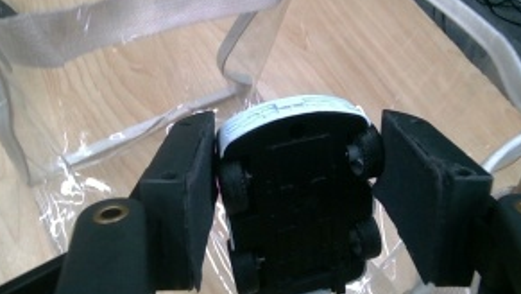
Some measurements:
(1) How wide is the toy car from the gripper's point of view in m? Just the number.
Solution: 0.037
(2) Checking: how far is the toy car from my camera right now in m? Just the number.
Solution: 0.094
